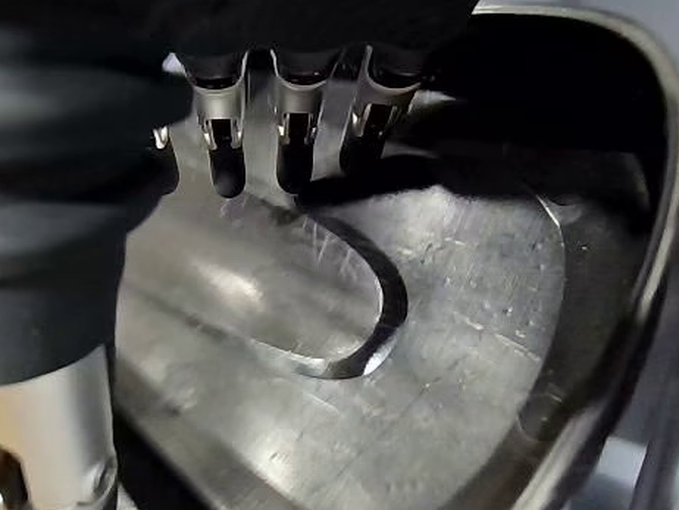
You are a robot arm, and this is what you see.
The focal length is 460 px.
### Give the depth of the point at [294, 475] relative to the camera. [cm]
~13.6 centimetres

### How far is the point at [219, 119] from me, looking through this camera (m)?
~0.144 metres

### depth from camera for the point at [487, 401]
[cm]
~13.0 centimetres

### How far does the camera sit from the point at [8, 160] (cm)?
~4.5 centimetres

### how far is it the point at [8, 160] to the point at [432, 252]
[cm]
~12.6 centimetres

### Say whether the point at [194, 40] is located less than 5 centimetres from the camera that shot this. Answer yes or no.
no

